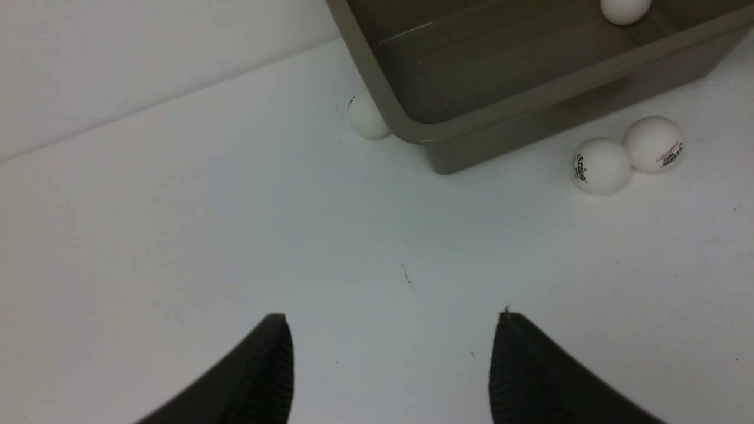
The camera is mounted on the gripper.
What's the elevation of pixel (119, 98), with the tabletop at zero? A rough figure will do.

2 centimeters

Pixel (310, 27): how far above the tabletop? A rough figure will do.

2 centimeters

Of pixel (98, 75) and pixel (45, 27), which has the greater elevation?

pixel (45, 27)

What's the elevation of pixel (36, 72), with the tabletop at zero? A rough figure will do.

8 centimeters

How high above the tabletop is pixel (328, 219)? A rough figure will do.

0 centimeters

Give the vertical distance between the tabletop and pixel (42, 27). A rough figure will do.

11 centimeters

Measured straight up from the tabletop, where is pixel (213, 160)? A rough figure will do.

0 centimeters

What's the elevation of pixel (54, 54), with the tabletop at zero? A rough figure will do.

8 centimeters

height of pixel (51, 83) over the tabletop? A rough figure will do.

6 centimeters

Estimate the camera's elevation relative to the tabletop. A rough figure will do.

35 centimeters

